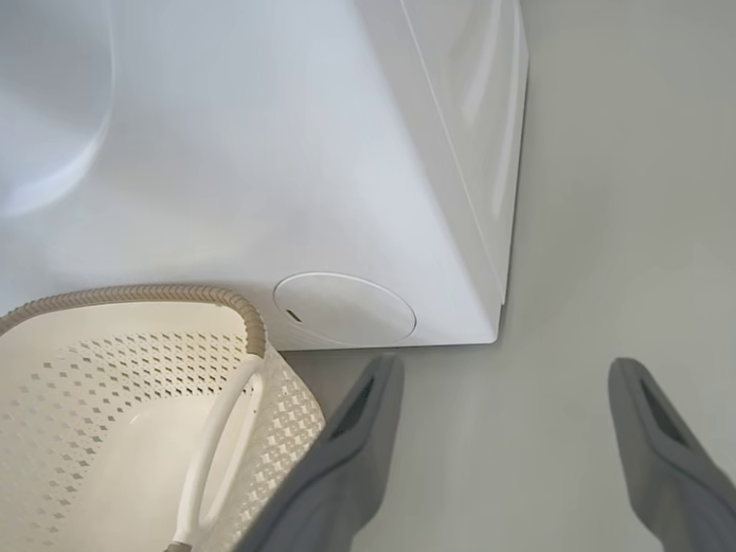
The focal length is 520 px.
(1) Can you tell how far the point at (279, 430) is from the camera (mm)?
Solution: I'd say 363 mm.
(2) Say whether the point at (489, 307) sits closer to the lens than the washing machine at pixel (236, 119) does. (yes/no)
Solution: no
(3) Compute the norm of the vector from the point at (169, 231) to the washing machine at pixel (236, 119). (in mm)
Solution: Best guess: 125 mm.
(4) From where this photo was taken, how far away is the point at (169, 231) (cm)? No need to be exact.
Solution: It's roughly 36 cm from the lens.
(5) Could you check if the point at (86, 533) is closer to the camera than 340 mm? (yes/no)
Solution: no
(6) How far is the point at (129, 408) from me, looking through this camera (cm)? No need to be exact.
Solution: Estimated at 56 cm.
